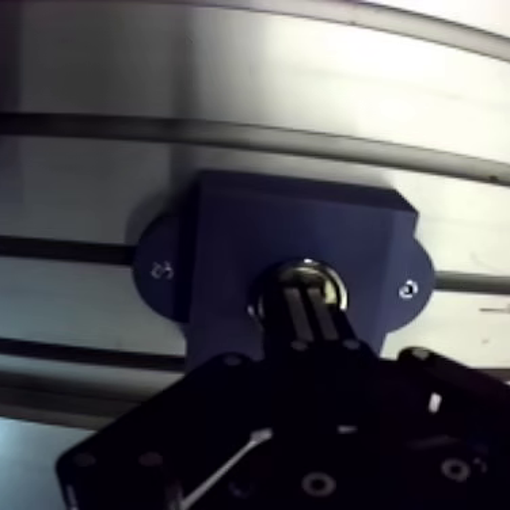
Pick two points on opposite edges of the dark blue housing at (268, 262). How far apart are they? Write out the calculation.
Physical span ≈ 11.1 cm
Edge pixels: (133, 276), (422, 247)
Span in the image = √((422 - 133)² + (276 - 247)²) = 290 px
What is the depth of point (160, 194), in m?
0.19
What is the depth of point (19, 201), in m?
0.19
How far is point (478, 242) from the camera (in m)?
0.20
